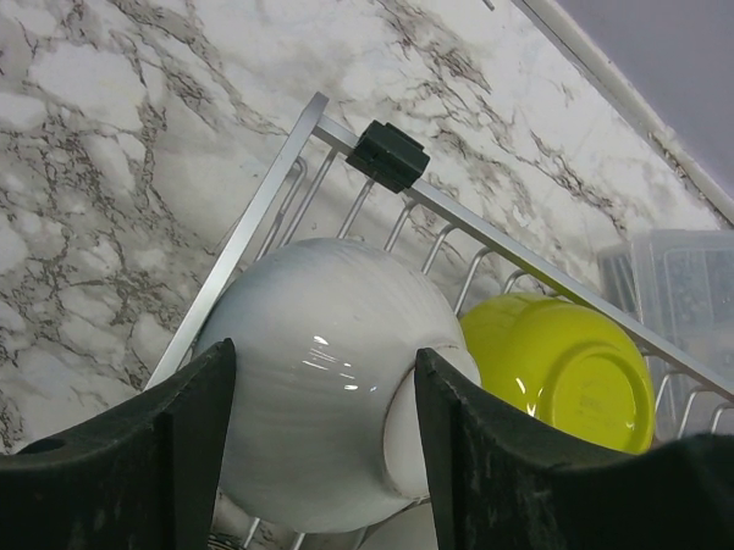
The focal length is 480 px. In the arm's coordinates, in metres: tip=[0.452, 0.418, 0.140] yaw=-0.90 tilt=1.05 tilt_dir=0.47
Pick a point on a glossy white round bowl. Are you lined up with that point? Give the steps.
Glossy white round bowl: pixel (307, 465)
Spot straight below the gripper: (328, 358)
Offset right in the image ≈ -0.005 m
Offset up in the image ≈ -0.033 m
Image right, in the arm's axes = (cos(yaw), sin(yaw)) = (cos(-0.90), sin(-0.90)) = (0.622, -0.783)
Image up, in the arm's axes = (-sin(yaw), cos(yaw)) = (0.783, 0.622)
Move = offset right × image right + offset up × image up = -0.005 × (0.622, -0.783) + (-0.033) × (0.783, 0.622) = (-0.029, -0.017) m
Goal = tip + move = (0.452, 0.418) + (-0.029, -0.017) = (0.423, 0.401) m
Distance to move = √((-0.029)² + (-0.017)²) = 0.034 m
Lined up (within 0.02 m)? 0.034 ≥ 0.02, so no
